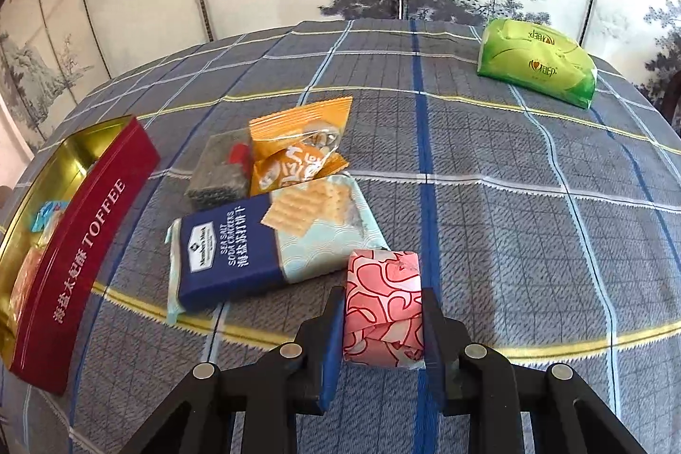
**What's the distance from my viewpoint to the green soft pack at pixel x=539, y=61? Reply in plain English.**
I'd estimate 23.6 centimeters.

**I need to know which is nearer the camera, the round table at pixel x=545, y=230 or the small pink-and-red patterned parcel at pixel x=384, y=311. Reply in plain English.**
The small pink-and-red patterned parcel sits closer.

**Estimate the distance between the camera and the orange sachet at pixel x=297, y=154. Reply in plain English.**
15.5 centimeters or so.

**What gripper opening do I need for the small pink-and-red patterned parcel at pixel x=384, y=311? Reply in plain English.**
2.8 centimeters wide.

